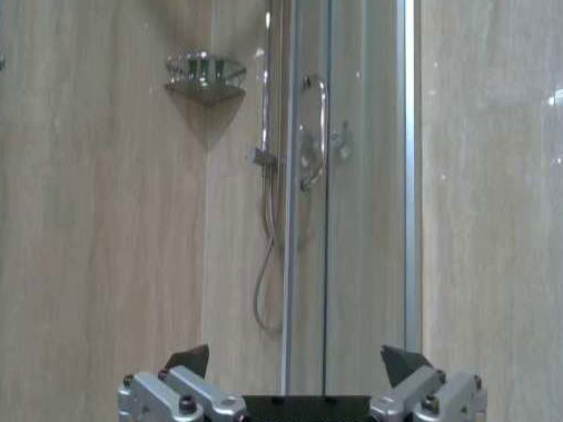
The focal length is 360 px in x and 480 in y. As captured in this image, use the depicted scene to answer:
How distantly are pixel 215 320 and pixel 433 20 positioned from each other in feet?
3.192

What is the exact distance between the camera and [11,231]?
946 mm

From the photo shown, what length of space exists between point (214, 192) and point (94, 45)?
525mm

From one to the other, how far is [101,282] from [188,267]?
0.321 m

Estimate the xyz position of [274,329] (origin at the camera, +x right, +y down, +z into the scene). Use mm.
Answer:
(-25, 282, 1142)

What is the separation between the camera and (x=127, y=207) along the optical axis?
1.203 meters

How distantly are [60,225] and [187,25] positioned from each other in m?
0.742

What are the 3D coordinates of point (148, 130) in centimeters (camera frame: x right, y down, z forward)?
(-47.0, -21.1, 128.0)

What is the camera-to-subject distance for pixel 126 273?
118.3 cm

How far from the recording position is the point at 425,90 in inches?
36.36

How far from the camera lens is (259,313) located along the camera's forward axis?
118.3 centimetres

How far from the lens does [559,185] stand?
735 mm

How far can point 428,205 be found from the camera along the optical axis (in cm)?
88.6

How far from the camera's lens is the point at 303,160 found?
108.5cm

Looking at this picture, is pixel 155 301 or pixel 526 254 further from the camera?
pixel 155 301

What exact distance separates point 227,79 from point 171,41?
0.825 ft

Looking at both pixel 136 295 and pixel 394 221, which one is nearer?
pixel 394 221

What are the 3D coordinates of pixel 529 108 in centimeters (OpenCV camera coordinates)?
(52.5, -16.2, 78.1)

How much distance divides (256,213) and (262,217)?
1.05 inches

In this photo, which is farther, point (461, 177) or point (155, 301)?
point (155, 301)

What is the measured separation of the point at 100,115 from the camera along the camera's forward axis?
45.63 inches
